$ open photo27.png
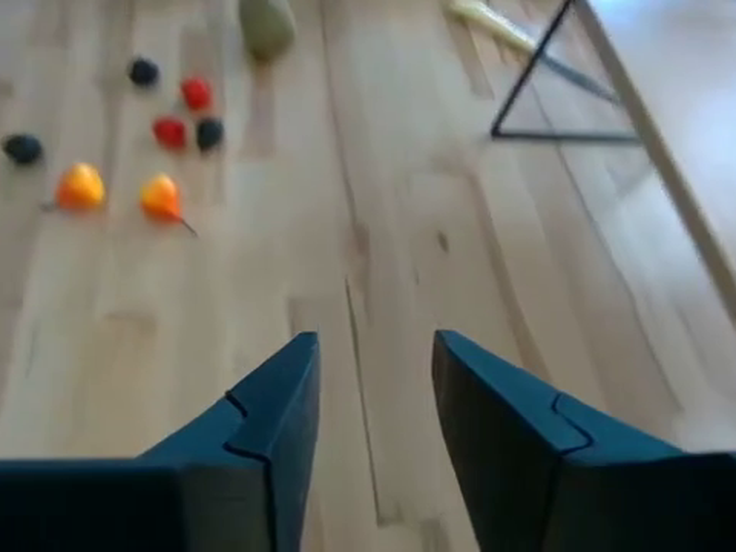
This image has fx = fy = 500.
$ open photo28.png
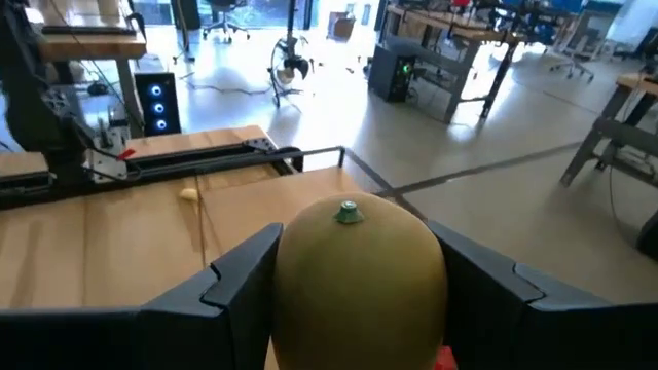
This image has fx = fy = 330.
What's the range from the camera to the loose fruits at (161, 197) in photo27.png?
approx. 35.2 cm
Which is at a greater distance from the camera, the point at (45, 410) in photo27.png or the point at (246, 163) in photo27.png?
the point at (246, 163) in photo27.png
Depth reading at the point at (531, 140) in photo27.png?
approx. 48.3 cm
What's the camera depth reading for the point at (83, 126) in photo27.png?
approx. 39.8 cm
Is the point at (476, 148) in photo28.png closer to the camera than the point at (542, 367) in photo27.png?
no
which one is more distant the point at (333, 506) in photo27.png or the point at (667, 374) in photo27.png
the point at (667, 374) in photo27.png
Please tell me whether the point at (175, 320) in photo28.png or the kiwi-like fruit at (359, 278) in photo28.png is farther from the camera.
the kiwi-like fruit at (359, 278) in photo28.png
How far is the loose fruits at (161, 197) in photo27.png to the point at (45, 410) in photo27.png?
approx. 15.9 cm
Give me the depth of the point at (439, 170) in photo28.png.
approx. 246.0 cm
